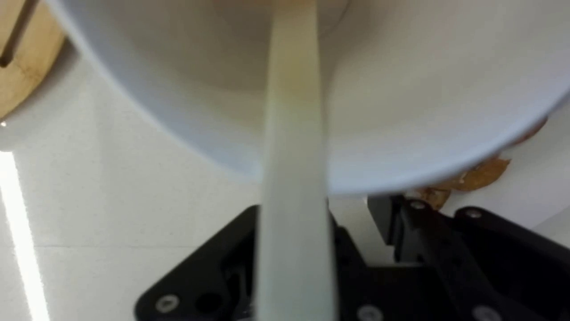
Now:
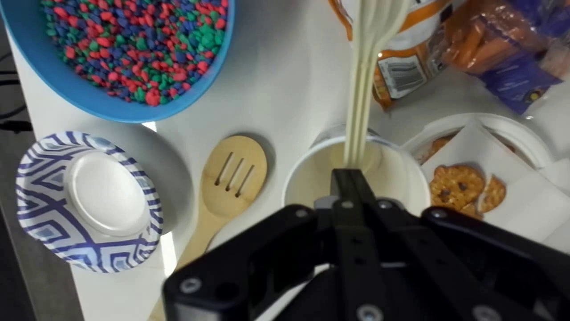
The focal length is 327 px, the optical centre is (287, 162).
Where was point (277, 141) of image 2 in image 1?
out of view
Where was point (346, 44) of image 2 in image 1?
out of view
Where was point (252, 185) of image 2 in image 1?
[43, 37]
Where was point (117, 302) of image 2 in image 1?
out of view
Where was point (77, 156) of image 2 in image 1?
out of view
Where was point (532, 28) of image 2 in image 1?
out of view
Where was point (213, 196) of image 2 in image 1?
out of view
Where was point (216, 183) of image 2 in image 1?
out of view
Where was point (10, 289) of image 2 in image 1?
out of view
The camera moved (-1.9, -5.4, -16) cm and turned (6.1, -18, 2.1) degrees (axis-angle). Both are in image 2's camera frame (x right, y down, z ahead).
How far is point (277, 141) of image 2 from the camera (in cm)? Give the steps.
Match in image 1: out of view, so can't triangulate
Estimated depth ≈ 30.9 cm
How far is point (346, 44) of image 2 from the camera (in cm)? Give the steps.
Match in image 1: out of view, so can't triangulate
Estimated depth ≈ 27.3 cm
